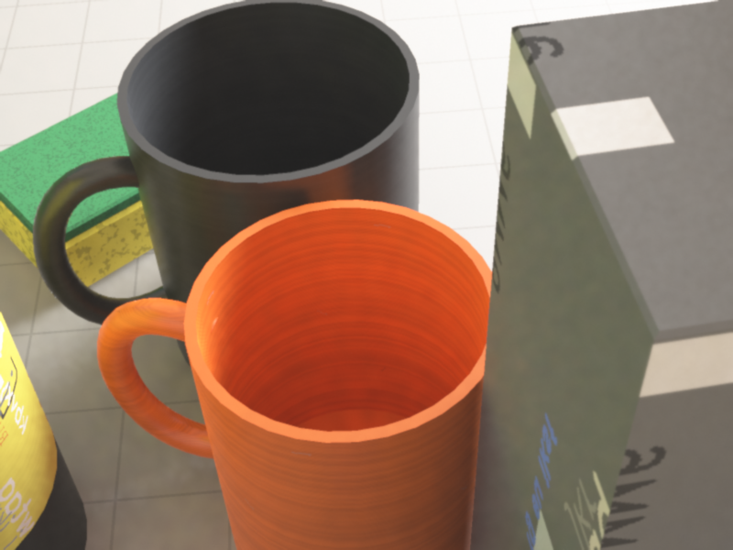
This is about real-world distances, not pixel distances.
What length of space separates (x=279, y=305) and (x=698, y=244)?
185mm

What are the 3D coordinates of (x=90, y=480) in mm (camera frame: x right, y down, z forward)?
(-91, 68, 352)

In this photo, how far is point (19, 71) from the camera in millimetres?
509

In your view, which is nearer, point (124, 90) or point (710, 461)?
point (710, 461)

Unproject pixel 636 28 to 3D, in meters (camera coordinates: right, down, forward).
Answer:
(0.045, -0.041, 0.178)

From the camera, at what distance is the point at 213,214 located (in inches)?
11.96

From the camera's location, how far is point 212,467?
1.161 feet

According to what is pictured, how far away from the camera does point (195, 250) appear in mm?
320

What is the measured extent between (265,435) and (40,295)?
7.66 inches

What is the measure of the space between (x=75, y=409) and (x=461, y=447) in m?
0.17

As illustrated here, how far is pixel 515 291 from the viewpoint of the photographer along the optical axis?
0.21m

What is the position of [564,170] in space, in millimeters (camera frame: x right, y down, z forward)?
(30, -16, 161)

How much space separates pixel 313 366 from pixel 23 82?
0.25 meters

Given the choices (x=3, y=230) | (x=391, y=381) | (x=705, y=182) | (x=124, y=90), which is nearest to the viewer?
(x=705, y=182)

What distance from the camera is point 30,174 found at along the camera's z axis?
1.336ft

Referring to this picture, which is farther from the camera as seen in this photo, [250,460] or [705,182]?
[250,460]

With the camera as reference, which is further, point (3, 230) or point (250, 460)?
point (3, 230)

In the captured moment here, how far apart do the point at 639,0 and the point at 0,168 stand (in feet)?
1.05

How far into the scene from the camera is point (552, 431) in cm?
19.2

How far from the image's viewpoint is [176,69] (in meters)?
0.35

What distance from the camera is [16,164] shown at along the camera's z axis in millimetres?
411

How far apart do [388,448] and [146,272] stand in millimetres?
198

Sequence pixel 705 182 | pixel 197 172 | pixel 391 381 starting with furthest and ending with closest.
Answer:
pixel 391 381 → pixel 197 172 → pixel 705 182
